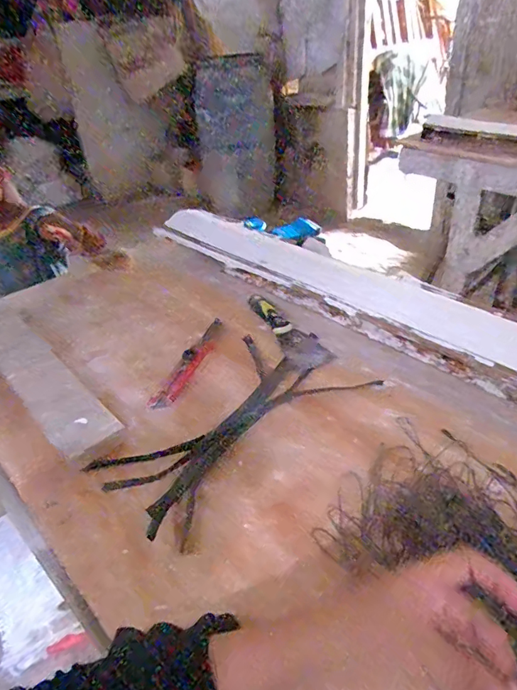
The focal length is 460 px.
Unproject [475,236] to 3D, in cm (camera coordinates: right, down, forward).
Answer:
(65.6, -32.5, 138.1)

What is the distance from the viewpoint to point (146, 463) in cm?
49.3

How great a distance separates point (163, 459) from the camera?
49.6 centimetres

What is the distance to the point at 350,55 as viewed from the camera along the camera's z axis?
2353mm

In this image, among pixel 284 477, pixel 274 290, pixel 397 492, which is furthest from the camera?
pixel 274 290

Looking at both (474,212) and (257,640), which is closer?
(257,640)

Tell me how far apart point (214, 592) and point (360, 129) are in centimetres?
264.1

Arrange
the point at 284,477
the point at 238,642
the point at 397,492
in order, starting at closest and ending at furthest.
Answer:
the point at 238,642 < the point at 397,492 < the point at 284,477

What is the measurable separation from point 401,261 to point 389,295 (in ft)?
5.913

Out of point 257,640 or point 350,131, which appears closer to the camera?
point 257,640

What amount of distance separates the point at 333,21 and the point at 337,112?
0.418m

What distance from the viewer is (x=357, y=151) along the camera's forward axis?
2.579 m

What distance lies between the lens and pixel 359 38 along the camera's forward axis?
229.0cm

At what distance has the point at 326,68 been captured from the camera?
96.90 inches

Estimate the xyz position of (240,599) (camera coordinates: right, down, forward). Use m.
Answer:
(-0.015, 0.212, 0.383)

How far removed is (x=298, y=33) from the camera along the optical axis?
96.92 inches

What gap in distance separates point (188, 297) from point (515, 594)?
62.1 cm

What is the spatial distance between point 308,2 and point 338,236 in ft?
3.889

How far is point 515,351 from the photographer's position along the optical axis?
60.6 cm

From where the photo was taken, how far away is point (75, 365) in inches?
26.55

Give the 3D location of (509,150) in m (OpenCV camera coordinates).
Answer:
(0.689, -0.533, 1.253)

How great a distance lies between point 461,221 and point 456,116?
0.980 metres

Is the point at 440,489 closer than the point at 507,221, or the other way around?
the point at 440,489
